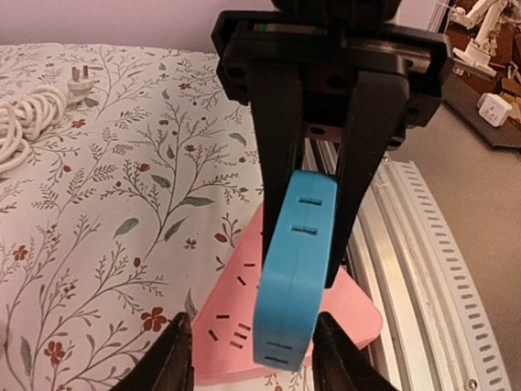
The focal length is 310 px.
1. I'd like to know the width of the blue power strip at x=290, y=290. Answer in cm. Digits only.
1.6
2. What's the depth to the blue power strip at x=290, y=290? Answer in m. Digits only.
0.073
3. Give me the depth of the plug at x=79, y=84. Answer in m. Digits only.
0.331
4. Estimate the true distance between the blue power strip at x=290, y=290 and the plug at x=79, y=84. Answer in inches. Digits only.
14.3
